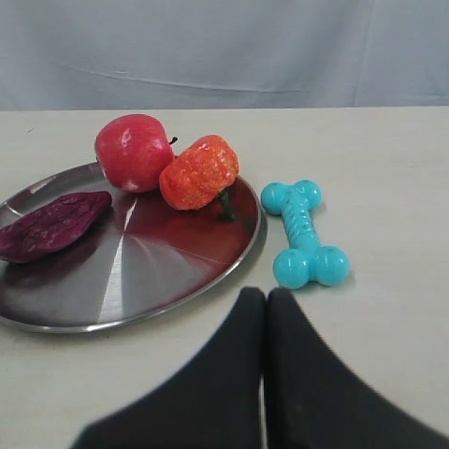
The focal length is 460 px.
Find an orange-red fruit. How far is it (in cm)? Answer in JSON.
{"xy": [198, 172], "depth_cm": 43.6}
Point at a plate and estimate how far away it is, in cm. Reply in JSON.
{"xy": [98, 291], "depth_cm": 38.0}
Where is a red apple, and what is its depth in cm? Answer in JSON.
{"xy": [133, 152], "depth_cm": 46.0}
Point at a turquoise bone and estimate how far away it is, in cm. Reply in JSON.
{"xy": [302, 233], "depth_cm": 38.9}
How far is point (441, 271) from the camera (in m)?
0.38
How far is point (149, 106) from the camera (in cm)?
107.5
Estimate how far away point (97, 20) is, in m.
0.96
